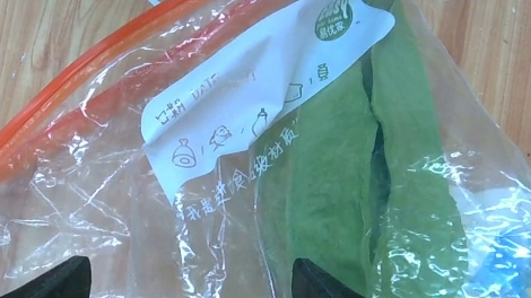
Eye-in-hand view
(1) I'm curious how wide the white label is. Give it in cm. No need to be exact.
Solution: I'd put it at 4 centimetres.
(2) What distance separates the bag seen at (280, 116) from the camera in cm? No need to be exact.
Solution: 19 centimetres, roughly.
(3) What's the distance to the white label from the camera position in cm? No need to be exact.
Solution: Around 18 centimetres.
